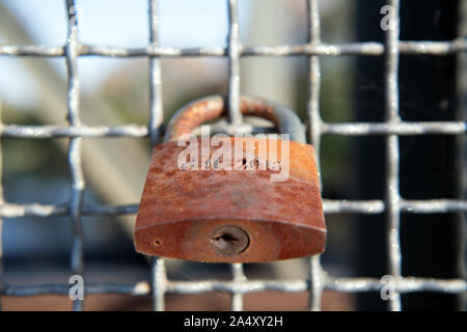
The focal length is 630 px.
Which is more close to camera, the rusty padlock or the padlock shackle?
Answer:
the rusty padlock
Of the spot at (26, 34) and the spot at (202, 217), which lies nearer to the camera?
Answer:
the spot at (202, 217)
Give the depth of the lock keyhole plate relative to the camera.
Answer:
about 13.4 cm
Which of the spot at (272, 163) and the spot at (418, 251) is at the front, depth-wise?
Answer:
the spot at (272, 163)
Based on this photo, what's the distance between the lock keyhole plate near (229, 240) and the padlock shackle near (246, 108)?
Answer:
about 4.5 cm
